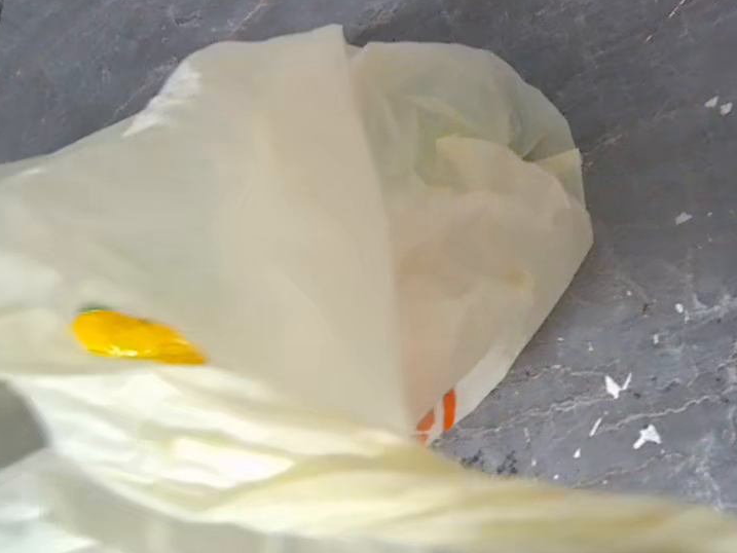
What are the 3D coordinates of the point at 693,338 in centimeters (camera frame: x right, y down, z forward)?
(13.4, 2.5, 26.5)

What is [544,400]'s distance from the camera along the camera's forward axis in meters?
0.298

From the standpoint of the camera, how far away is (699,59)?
299 mm

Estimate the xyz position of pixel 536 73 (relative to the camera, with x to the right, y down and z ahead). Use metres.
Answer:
(0.088, -0.100, 0.352)

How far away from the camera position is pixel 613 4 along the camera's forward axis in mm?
336

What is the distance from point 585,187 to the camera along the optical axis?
0.316 metres

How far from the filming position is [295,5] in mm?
483

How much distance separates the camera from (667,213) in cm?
28.7

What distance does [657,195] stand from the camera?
0.292 metres

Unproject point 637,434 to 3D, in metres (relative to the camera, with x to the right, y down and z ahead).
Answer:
(0.110, 0.061, 0.268)

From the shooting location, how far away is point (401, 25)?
1.378 feet

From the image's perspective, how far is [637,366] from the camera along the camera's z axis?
27.6cm
